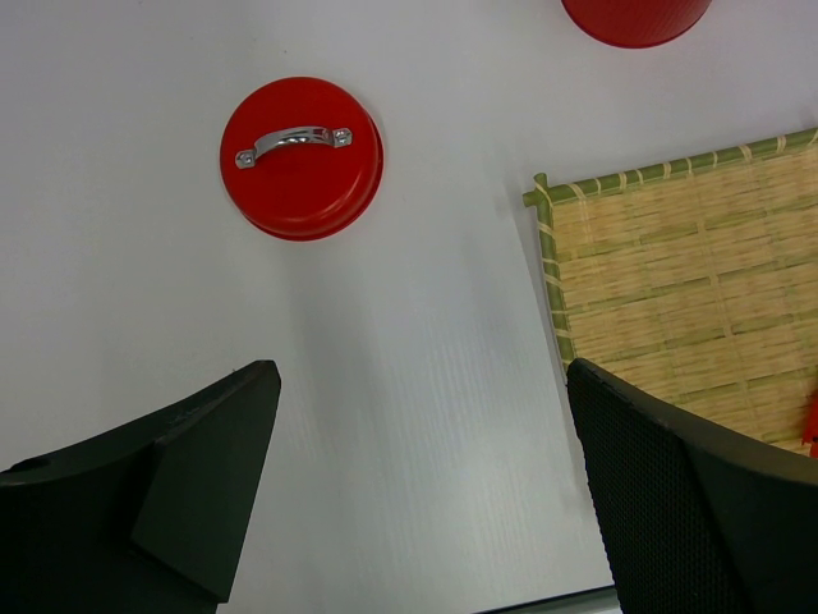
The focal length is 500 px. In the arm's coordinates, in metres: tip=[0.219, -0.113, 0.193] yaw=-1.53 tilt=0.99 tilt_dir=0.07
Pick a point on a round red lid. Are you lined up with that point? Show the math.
Round red lid: pixel (302, 152)
Spot straight below the gripper: (437, 369)
Gap right in the image ≈ -0.084 m
Gap up in the image ≈ 0.139 m
Image right, in the arm's axes = (cos(yaw), sin(yaw)) = (cos(-1.53), sin(-1.53)) = (0.041, -0.999)
Image up, in the arm's axes = (-sin(yaw), cos(yaw)) = (0.999, 0.041)
Move = gap right × image right + gap up × image up = -0.084 × (0.041, -0.999) + 0.139 × (0.999, 0.041) = (0.135, 0.090) m
Target = tip + move = (0.219, -0.113) + (0.135, 0.090) = (0.354, -0.023) m
Length of the move = √(0.135² + 0.090²) = 0.162 m
Lined up (within 0.02 m)? 0.162 ≥ 0.02, so no
